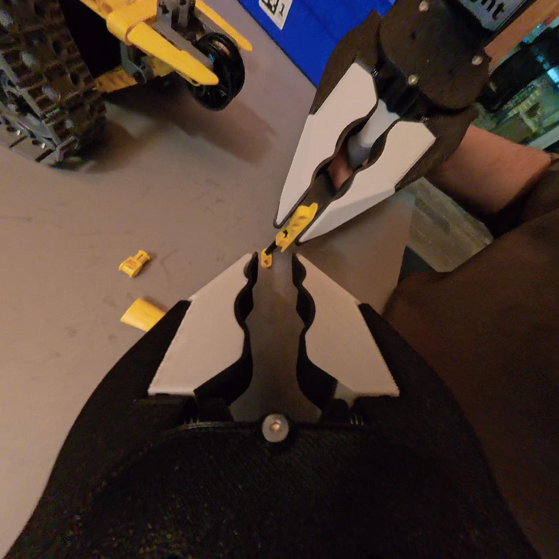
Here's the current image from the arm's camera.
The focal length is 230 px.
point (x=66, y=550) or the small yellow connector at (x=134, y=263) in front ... Point (x=66, y=550).
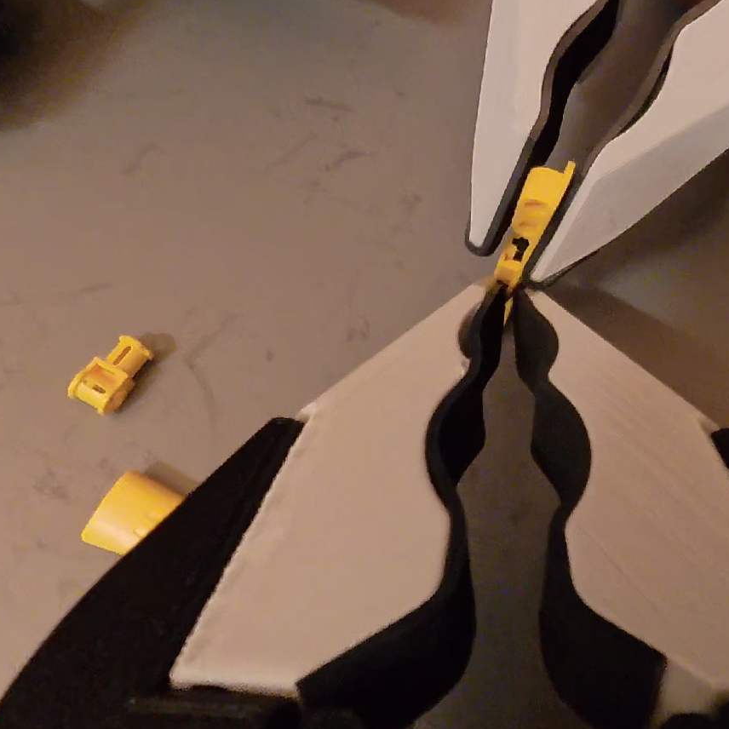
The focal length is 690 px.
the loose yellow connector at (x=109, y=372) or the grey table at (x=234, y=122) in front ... The loose yellow connector.
